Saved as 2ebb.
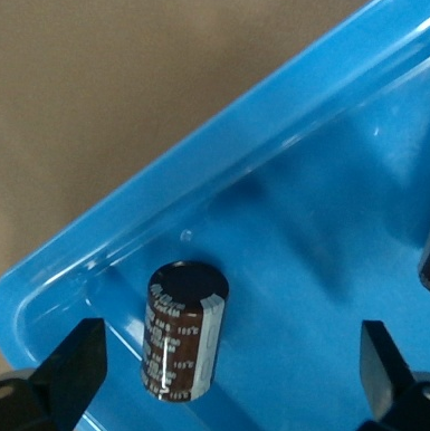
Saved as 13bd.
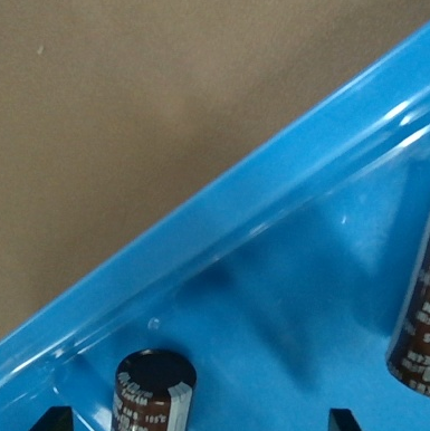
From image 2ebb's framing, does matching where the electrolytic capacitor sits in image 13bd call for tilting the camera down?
no
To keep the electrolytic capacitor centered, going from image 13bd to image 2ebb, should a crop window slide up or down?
up
